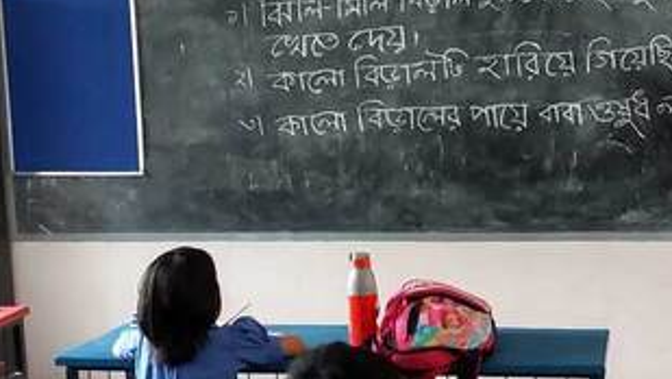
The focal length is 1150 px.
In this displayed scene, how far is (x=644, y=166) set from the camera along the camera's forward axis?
4.60 metres

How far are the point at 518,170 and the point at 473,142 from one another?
0.74 ft

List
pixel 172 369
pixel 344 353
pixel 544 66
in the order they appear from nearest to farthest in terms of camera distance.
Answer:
pixel 344 353 < pixel 172 369 < pixel 544 66

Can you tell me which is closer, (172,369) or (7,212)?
(172,369)

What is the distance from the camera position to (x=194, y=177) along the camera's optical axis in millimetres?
5110

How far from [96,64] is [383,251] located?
1482mm

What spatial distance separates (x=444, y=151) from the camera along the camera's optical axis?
481 centimetres

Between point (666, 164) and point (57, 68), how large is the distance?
2645 mm

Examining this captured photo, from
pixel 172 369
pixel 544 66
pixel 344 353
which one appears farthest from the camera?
pixel 544 66

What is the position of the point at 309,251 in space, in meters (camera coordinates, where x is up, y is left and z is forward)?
(-0.27, 0.11, 5.03)

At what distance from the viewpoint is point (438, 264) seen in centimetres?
488

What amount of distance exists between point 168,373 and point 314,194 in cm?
231

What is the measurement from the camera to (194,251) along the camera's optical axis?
2677mm

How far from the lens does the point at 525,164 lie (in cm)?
473

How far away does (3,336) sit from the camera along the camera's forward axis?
15.5 ft

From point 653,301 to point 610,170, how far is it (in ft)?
1.90

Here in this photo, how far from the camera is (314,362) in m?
1.66

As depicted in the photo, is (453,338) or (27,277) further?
(27,277)

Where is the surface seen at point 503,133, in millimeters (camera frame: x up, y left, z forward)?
(231, -697, 4738)

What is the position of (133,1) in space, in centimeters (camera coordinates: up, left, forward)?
(80, 85, 507)

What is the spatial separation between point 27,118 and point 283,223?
4.02ft

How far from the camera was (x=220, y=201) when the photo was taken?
16.7 feet

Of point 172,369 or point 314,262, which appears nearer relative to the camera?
point 172,369
